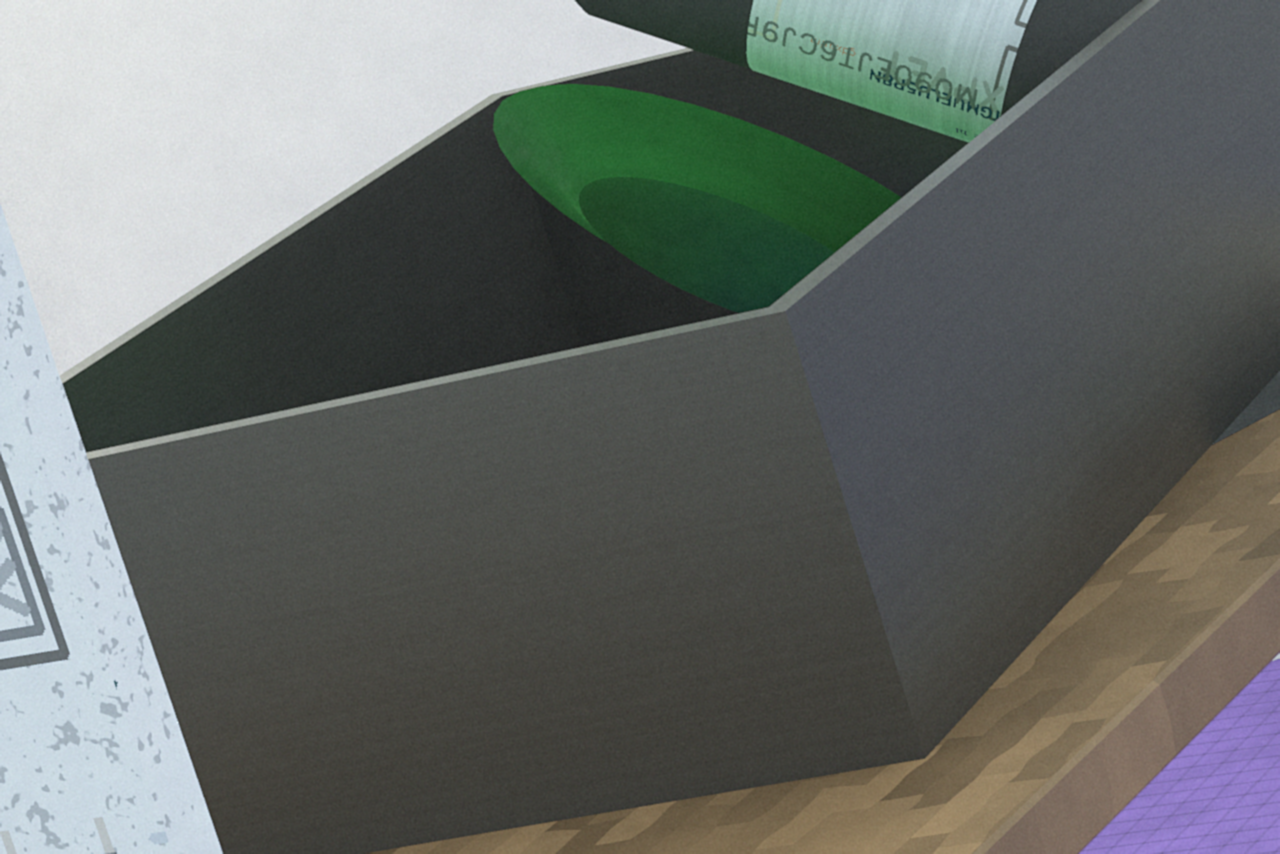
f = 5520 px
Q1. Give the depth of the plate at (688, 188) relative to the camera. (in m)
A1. Approx. 2.28 metres

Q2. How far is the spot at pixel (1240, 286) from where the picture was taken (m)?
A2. Approx. 2.33 metres

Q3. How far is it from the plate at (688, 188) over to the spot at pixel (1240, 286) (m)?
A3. Approx. 0.24 metres

